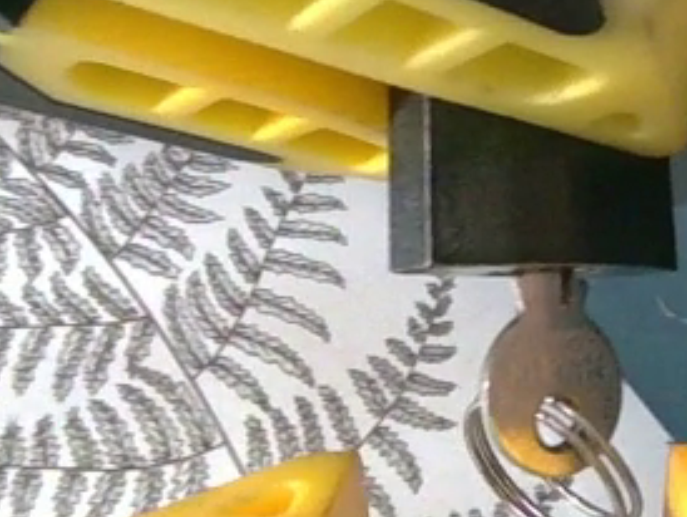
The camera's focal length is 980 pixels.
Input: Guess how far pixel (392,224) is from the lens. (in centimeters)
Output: about 9.2 centimetres
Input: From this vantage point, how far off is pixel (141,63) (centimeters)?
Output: about 7.8 centimetres
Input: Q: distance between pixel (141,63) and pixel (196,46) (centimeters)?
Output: about 0.4 centimetres
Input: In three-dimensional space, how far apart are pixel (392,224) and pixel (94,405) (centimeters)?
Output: about 8.3 centimetres
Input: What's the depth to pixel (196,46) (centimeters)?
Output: about 7.8 centimetres
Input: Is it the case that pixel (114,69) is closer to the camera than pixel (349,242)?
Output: yes
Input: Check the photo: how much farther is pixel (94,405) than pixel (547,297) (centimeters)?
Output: about 6.0 centimetres
